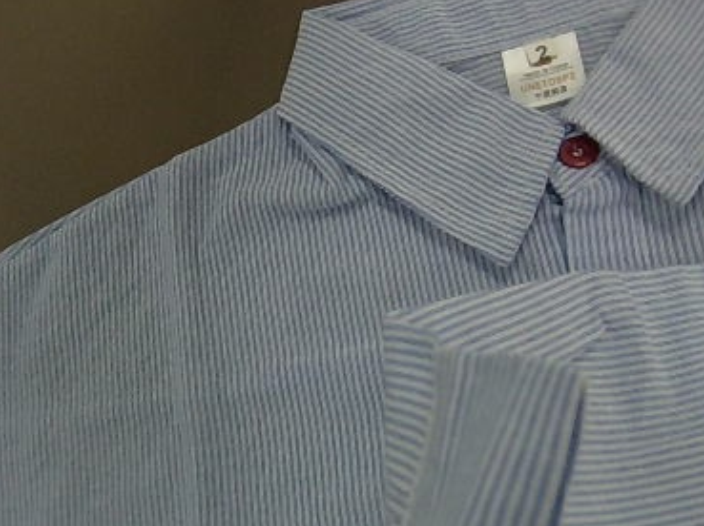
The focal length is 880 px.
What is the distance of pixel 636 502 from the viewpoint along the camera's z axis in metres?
0.264

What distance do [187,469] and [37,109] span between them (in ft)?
0.567

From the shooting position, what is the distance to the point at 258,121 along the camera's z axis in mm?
344

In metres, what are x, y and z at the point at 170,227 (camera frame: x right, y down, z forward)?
(-0.069, -0.013, 0.335)

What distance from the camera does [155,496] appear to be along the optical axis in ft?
1.000

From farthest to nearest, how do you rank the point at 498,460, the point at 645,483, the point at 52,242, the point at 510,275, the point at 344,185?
the point at 52,242
the point at 344,185
the point at 510,275
the point at 645,483
the point at 498,460

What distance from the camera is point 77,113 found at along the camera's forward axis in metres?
0.367

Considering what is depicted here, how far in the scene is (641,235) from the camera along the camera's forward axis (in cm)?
29.4

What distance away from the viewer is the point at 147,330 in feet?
1.076

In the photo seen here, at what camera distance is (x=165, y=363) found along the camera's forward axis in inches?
12.63

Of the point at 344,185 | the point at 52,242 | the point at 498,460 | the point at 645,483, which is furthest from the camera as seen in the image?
the point at 52,242

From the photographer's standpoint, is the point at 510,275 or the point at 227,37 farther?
the point at 227,37

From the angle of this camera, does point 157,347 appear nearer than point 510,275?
No

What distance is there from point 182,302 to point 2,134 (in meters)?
0.122

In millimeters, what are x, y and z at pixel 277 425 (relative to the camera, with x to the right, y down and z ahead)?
(-26, 57, 302)

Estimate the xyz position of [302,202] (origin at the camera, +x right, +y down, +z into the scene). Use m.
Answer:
(-0.018, -0.022, 0.324)

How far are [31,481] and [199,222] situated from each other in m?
0.117

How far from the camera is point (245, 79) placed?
1.157 ft

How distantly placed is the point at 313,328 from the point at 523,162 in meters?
0.092

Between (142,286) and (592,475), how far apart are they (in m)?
0.177

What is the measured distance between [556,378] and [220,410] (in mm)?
175

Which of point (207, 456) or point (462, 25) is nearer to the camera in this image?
point (207, 456)

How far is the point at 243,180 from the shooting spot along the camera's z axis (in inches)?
13.26
